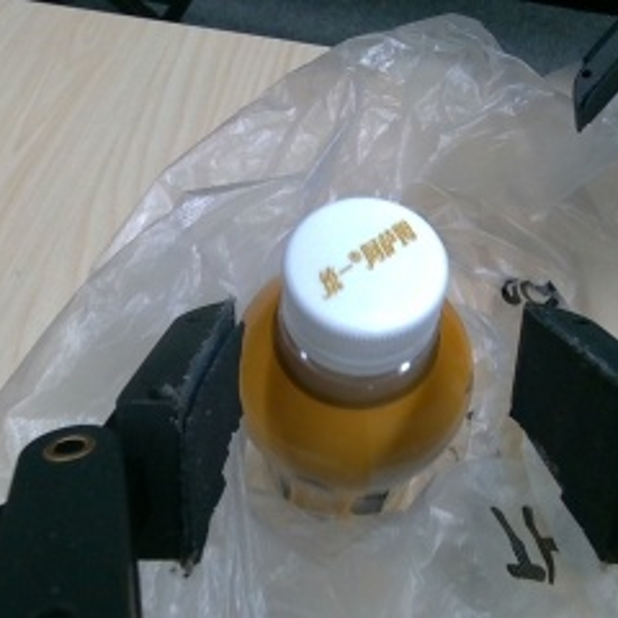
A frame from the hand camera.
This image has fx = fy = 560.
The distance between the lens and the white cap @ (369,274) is 9 cm.
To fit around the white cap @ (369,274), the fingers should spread 3 cm.
